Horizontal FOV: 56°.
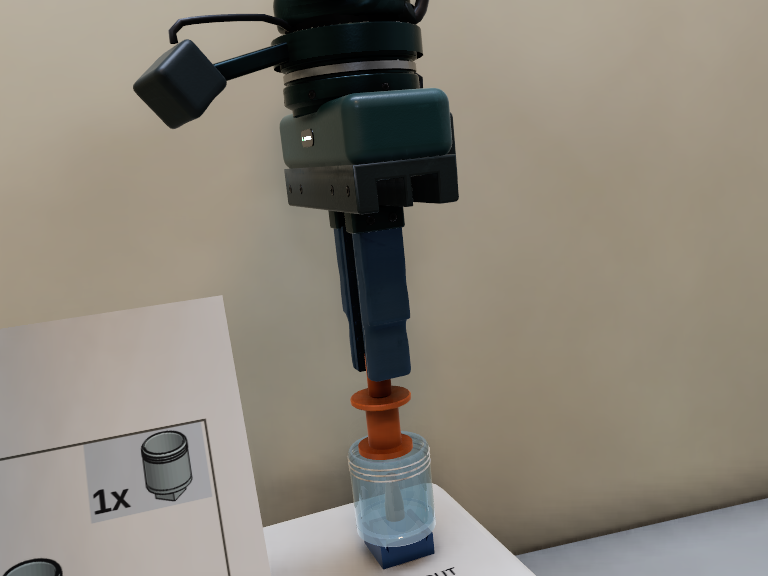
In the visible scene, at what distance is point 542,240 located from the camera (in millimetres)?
490

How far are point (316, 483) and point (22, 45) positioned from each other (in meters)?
0.321

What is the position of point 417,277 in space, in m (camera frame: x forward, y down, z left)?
(0.474, -0.007, -0.022)

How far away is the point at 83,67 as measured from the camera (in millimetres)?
410

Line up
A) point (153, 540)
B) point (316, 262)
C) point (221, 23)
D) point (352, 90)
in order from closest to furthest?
point (153, 540) → point (352, 90) → point (221, 23) → point (316, 262)

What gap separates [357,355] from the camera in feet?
1.193

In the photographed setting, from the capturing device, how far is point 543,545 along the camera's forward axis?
530 mm

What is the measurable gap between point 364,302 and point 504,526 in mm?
266

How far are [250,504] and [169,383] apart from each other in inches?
1.37

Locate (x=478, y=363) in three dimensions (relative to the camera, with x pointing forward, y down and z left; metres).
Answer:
(0.494, 0.052, -0.065)

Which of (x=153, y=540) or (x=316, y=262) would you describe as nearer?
(x=153, y=540)

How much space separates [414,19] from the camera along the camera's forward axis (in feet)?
1.042

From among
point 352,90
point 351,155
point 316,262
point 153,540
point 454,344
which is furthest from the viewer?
point 454,344

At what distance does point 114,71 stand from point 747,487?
544mm

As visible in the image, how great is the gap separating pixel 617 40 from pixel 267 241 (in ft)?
0.878

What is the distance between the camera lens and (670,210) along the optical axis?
50.7cm

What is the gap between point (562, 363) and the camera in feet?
1.669

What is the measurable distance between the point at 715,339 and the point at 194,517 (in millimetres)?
470

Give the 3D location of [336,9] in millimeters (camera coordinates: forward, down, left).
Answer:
(305, -118, 20)

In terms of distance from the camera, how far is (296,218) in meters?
0.451

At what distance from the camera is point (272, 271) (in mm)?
453

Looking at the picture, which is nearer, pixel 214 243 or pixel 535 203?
pixel 214 243

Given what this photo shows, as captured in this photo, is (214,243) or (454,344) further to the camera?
(454,344)
